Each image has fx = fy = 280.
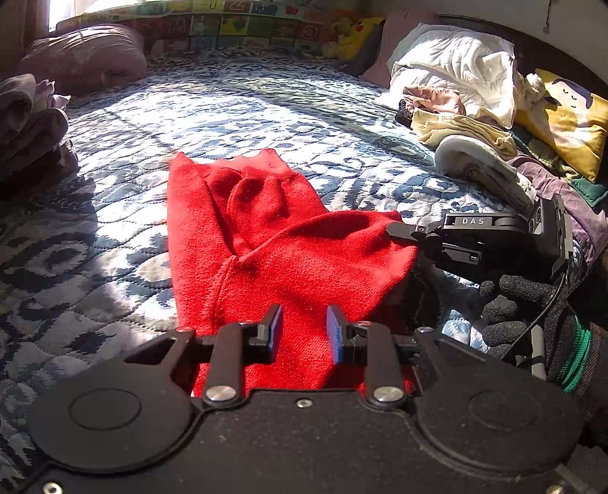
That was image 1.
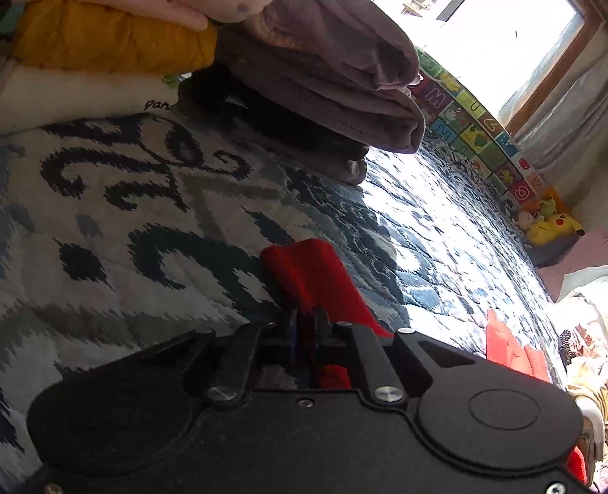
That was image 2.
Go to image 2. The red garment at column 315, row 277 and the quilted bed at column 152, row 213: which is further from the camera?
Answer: The red garment is further.
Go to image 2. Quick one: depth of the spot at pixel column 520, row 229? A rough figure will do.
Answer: 1.47 meters or so.
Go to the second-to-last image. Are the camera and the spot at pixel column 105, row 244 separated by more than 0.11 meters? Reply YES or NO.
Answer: YES
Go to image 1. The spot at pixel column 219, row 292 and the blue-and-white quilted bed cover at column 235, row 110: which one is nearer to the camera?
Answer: Going with the spot at pixel column 219, row 292.
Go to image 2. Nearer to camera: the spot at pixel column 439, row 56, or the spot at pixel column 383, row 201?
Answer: The spot at pixel column 383, row 201, by the look of it.
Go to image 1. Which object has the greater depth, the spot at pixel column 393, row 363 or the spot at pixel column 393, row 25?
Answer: Looks like the spot at pixel column 393, row 25.
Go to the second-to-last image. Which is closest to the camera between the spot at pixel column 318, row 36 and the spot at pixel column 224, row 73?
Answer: The spot at pixel column 224, row 73 is closest.
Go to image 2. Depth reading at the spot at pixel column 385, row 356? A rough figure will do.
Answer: The spot at pixel column 385, row 356 sits about 0.08 meters away.
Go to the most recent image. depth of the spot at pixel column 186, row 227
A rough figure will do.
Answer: Approximately 0.16 meters.
